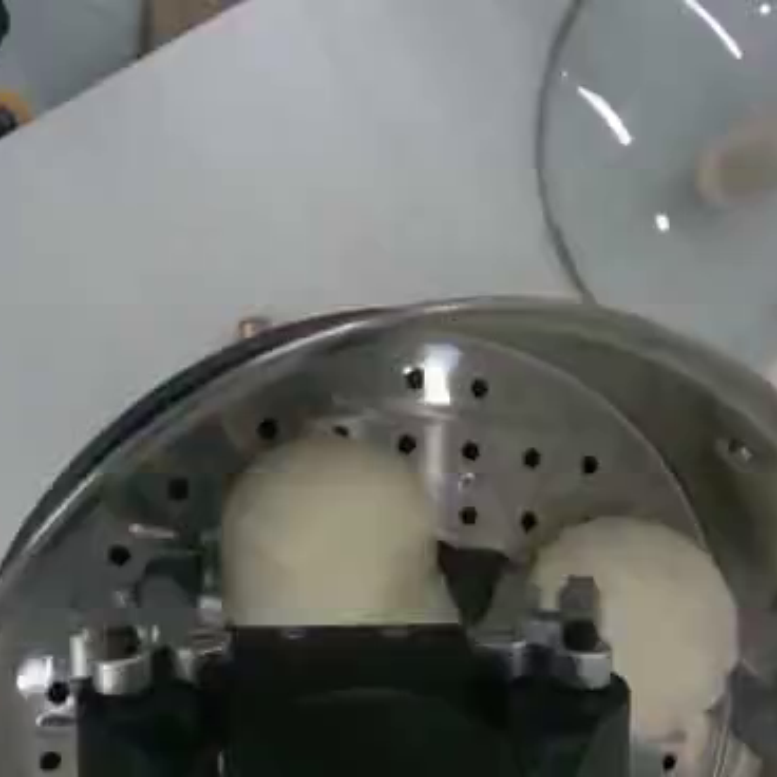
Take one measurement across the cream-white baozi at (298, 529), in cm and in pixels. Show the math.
Physical size ~ 6.2 cm
Edges: (224, 532), (433, 525)
Size in pixels = sqrt((433 - 224)**2 + (532 - 525)**2) = 209 px
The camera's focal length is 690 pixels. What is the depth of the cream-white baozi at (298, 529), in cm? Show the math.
Depth = focal length * physical size / size in pixels = 690 * 6.2 / 209 = 20.5 cm
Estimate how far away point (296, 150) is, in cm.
37.5
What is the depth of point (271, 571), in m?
0.193
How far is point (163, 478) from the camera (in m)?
0.221
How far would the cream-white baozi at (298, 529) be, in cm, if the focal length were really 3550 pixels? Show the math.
Depth = focal length * physical size / size in pixels = 3550 * 6.2 / 209 = 105.3 cm
